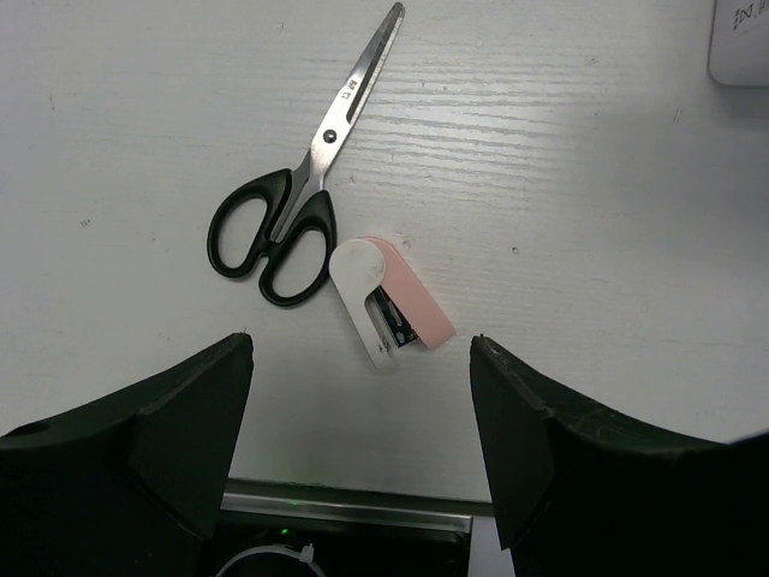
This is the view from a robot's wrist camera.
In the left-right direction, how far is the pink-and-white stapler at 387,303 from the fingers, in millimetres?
11mm to the right, more or less.
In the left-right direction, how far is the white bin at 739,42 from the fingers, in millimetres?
159mm to the right, more or less.
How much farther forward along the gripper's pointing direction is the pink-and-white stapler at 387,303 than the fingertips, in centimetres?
I'd say 5.5cm.
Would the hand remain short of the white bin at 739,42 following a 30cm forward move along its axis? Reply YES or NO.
NO
